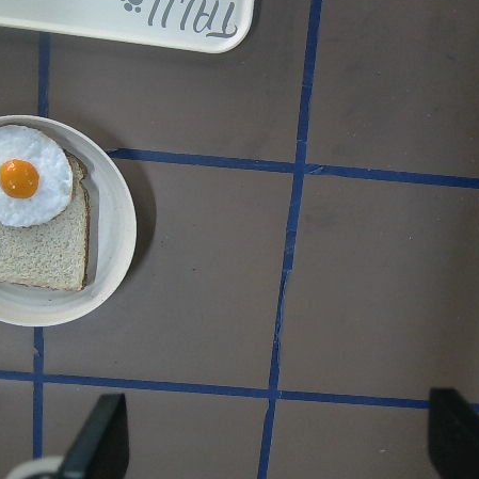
required lateral move for the fried egg	Left.
the fried egg observed depth	442 mm.
forward gripper travel left to the bread	310 mm.
the bread left/right from fingers	Left 193 mm.
Vertical direction from the gripper axis to the fried egg in wrist view	Up.
